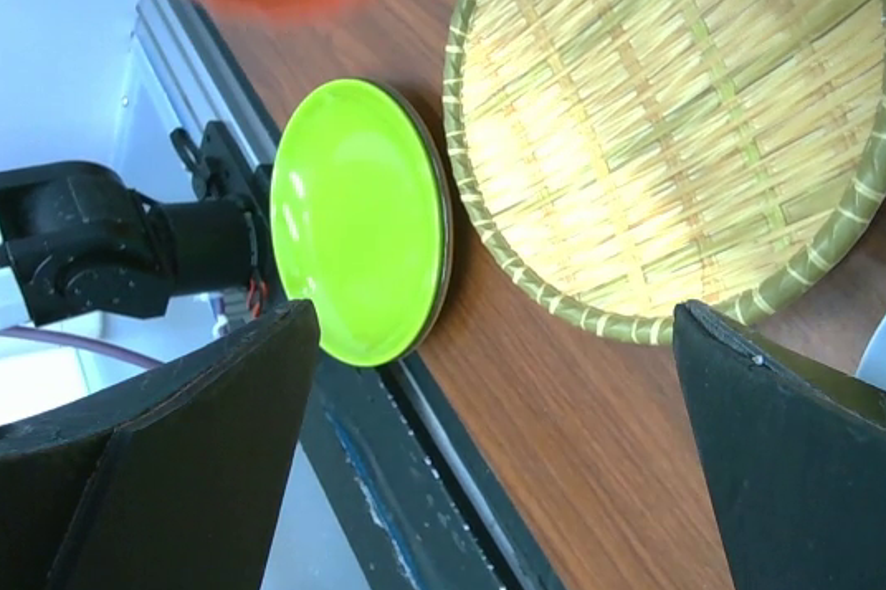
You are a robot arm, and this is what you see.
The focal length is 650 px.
Which way the lime green plate at pixel x=361, y=207 moves to reach the woven yellow plate at pixel x=685, y=71, left or right in the image: right.
The vertical direction in the picture that takes the lime green plate at pixel x=361, y=207 to the woven yellow plate at pixel x=685, y=71 is up.
In terms of distance from the viewer, the lime green plate at pixel x=361, y=207 is, compared with the woven yellow plate at pixel x=685, y=71, farther.
